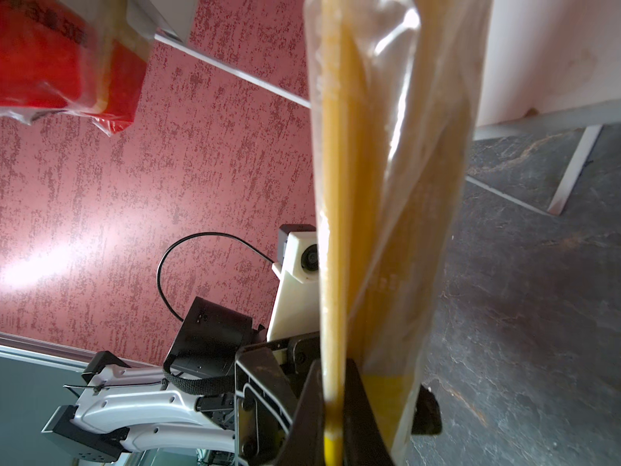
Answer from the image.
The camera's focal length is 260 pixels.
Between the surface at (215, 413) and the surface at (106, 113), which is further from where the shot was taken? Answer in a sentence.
Ranking the surface at (106, 113) and the surface at (215, 413) by depth, the farther comes out as the surface at (215, 413).
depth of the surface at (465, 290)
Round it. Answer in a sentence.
The surface at (465, 290) lies at roughly 0.30 metres from the camera.
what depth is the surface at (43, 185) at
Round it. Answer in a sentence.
The camera sees the surface at (43, 185) at a depth of 0.61 metres.
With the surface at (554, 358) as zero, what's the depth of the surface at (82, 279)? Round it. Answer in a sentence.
Behind the surface at (554, 358), at a greater camera distance, sits the surface at (82, 279), by 0.47 metres.
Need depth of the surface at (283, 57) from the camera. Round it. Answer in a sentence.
The surface at (283, 57) lies at roughly 0.56 metres from the camera.
